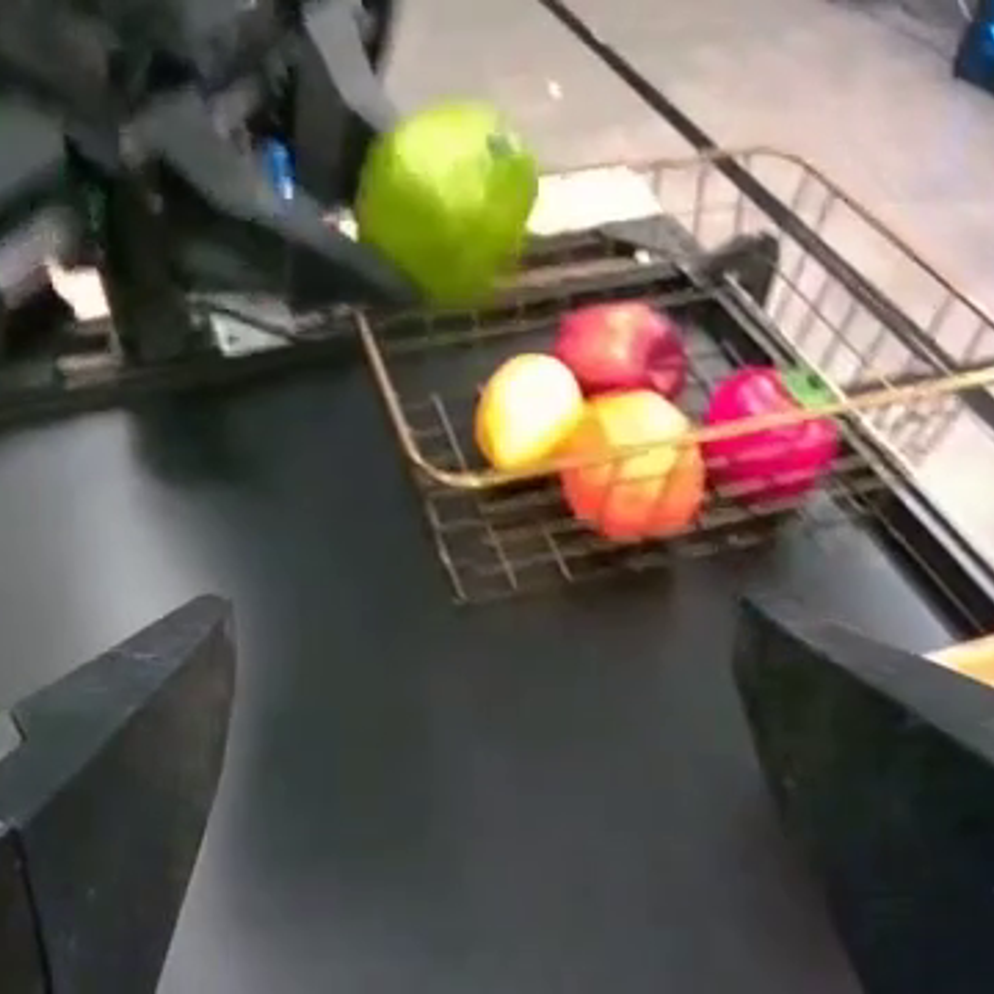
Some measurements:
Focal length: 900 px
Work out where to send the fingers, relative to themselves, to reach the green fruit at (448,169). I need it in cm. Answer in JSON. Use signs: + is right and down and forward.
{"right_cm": 0, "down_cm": -5, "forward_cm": 13}
